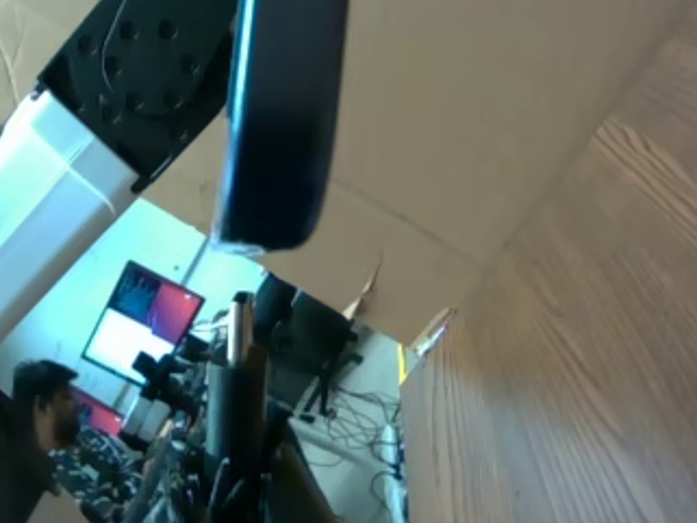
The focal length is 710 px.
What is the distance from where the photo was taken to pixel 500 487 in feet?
2.14

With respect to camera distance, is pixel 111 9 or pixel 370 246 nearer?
pixel 111 9

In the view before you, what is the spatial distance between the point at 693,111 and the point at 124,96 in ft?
1.93

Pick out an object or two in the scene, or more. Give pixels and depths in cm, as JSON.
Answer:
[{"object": "phone", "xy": [289, 27], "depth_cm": 5.4}]

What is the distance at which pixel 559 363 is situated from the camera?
2.193 ft

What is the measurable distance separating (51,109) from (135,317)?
402.4cm

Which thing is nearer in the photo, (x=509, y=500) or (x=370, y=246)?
(x=509, y=500)

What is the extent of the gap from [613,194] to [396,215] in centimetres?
26.8

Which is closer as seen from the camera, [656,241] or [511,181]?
[656,241]

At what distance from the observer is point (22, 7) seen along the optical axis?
0.80 m

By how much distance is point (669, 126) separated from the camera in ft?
2.31

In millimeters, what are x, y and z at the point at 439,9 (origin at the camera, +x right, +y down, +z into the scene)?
(102, -288, 807)

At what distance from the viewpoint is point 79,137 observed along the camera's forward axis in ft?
0.84

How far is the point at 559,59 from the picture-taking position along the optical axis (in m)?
0.83

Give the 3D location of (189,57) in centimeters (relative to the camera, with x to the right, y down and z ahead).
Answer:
(-5.6, -7.2, 24.1)

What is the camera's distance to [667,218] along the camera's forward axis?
631 millimetres

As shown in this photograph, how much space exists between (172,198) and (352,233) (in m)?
0.24

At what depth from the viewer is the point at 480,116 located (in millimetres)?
859
